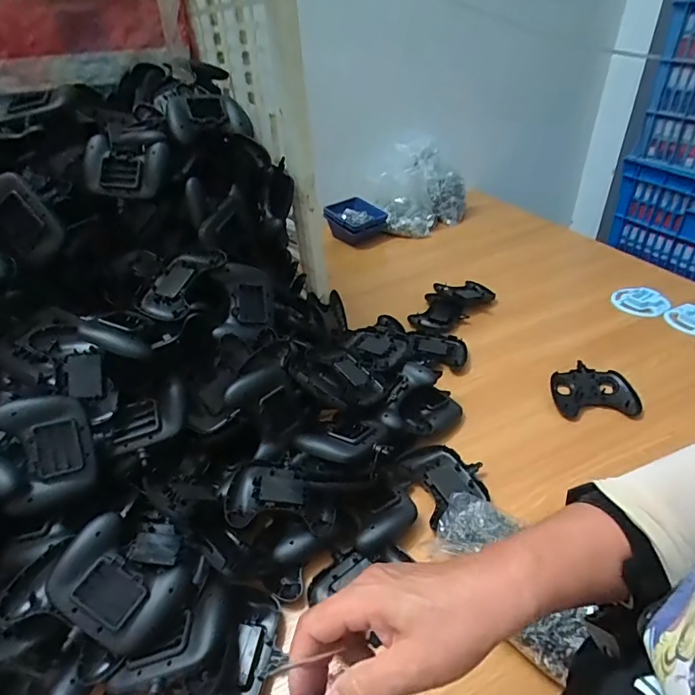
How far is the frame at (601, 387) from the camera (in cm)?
73.8
